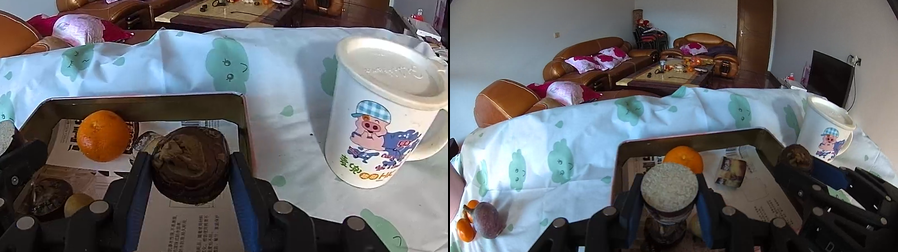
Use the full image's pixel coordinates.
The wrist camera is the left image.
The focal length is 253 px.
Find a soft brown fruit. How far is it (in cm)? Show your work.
Location: (191, 168)
Edge pixels: (151, 161), (230, 168)
Apparent size = √((230 − 151)² + (168 − 161)²) = 79 px
Real size ≈ 3.5 cm
Distance = focal length × real size ÷ apparent size = 253 × 3.5 ÷ 79 = 11.2 cm
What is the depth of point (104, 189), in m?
0.191
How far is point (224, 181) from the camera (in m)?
0.109
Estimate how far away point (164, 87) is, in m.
0.254
